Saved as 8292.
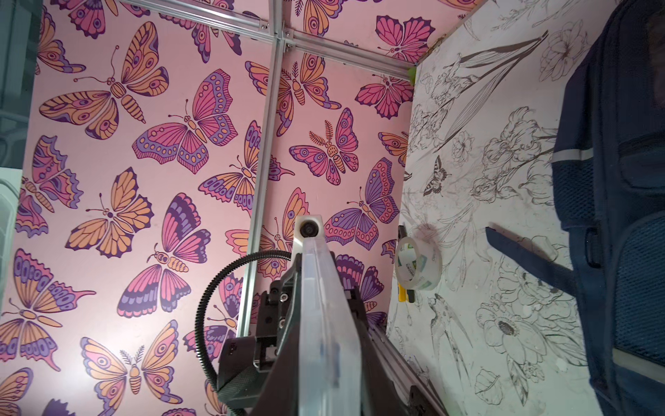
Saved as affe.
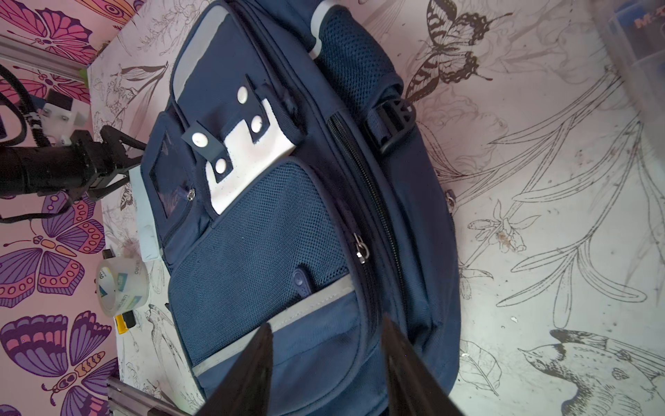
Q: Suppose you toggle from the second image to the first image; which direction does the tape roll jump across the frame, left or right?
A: right
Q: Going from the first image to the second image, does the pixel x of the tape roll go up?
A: no
